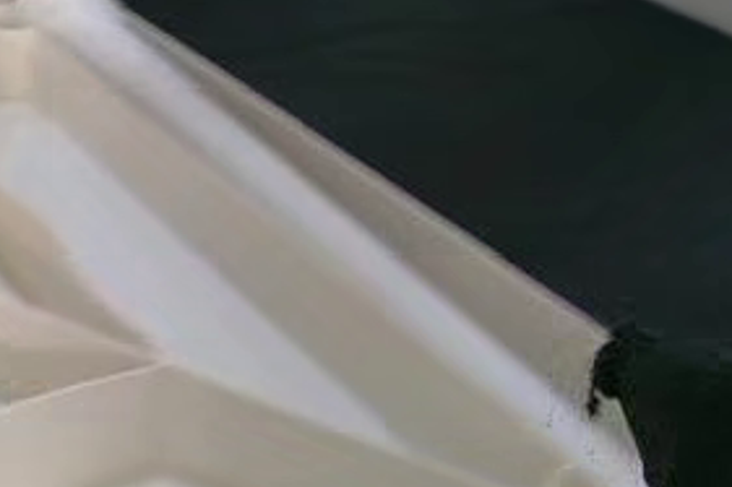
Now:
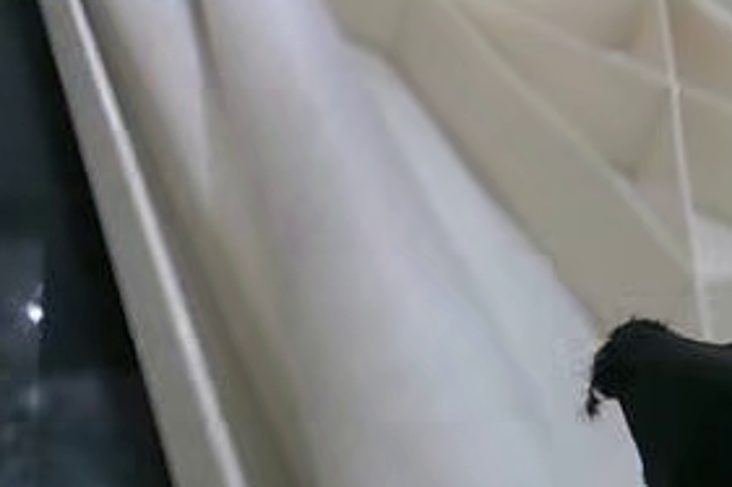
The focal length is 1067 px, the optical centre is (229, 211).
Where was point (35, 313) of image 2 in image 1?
out of view
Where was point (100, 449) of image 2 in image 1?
out of view
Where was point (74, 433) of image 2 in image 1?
out of view
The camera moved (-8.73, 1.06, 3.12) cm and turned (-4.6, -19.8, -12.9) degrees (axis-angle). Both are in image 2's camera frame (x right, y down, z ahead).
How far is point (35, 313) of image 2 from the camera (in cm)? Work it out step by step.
In image 1: out of view, so can't triangulate
Estimated depth ≈ 25.1 cm
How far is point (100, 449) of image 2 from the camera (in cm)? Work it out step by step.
In image 1: out of view, so can't triangulate
Estimated depth ≈ 21.7 cm
